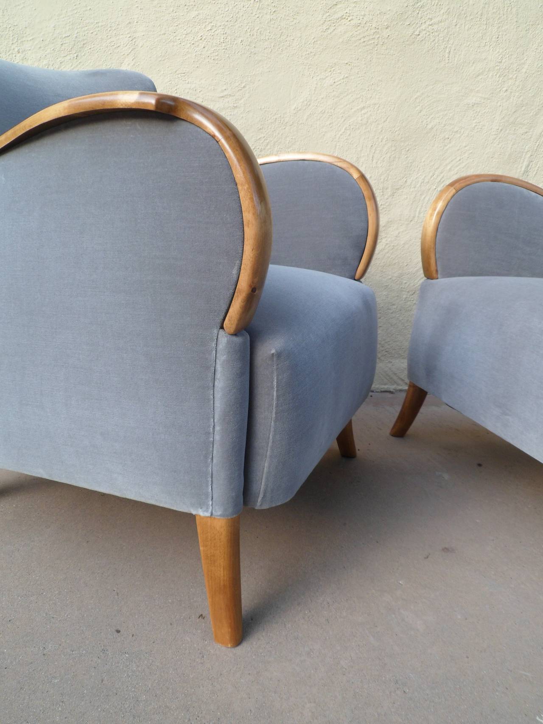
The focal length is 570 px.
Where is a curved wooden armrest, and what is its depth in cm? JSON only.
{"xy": [362, 187], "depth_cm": 119.9}
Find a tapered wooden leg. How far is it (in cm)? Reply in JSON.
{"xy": [222, 576], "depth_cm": 72.6}
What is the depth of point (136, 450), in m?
0.703
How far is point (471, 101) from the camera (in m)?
1.750
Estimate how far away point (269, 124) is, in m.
1.709
